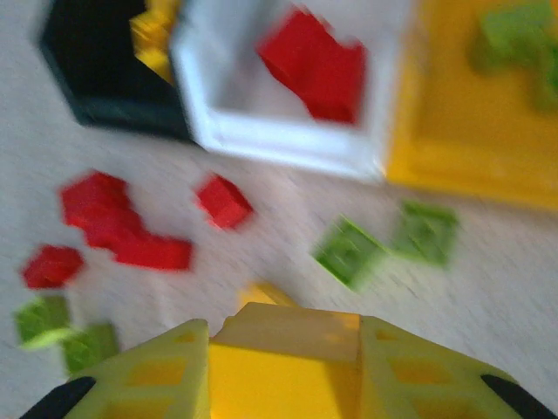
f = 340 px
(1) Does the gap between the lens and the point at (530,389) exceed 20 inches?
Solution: no
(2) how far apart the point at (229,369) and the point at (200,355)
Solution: roughly 0.3 inches
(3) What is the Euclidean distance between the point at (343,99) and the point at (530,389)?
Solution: roughly 7.4 inches
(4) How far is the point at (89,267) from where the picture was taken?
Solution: roughly 11.1 inches
